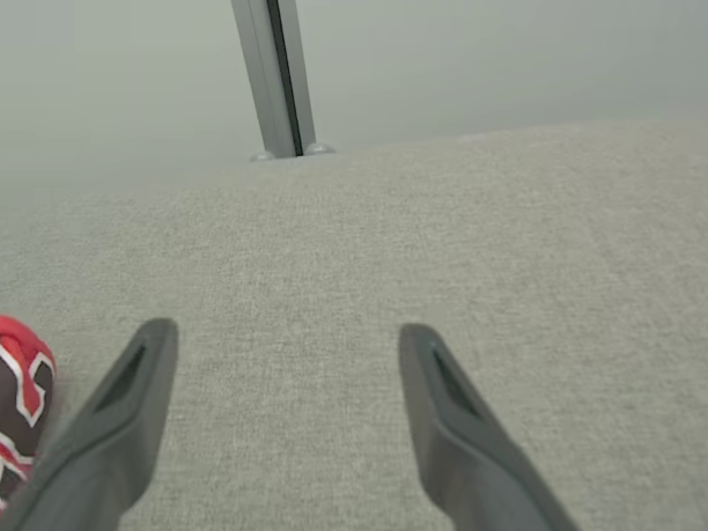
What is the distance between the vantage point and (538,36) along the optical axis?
0.62 metres

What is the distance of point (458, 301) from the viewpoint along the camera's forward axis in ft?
0.77

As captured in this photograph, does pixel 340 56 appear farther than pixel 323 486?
Yes

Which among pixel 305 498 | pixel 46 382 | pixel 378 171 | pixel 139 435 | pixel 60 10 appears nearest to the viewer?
pixel 139 435

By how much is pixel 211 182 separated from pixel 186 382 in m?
0.20

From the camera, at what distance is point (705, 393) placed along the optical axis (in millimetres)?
189

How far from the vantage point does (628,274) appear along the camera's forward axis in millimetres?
240

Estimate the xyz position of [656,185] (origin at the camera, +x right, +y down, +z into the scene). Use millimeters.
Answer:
(149, -39, 300)

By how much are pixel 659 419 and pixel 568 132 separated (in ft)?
0.79

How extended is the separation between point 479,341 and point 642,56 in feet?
1.75

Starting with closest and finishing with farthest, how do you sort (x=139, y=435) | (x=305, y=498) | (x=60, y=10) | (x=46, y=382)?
(x=139, y=435)
(x=305, y=498)
(x=46, y=382)
(x=60, y=10)

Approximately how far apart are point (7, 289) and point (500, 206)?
0.856 feet

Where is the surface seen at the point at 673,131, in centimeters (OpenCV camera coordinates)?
(18.8, -7.9, 35.9)

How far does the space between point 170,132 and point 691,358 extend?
604 mm

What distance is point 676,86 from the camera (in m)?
0.64

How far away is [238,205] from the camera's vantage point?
335 mm

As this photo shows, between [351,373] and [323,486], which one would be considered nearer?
[323,486]

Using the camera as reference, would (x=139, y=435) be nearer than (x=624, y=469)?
Yes

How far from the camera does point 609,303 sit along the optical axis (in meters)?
0.23

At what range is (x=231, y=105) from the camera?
0.65m

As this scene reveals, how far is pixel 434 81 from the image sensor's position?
64.5 cm

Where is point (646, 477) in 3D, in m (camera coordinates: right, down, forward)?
(0.084, 0.061, 0.167)

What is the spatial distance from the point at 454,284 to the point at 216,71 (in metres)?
0.49
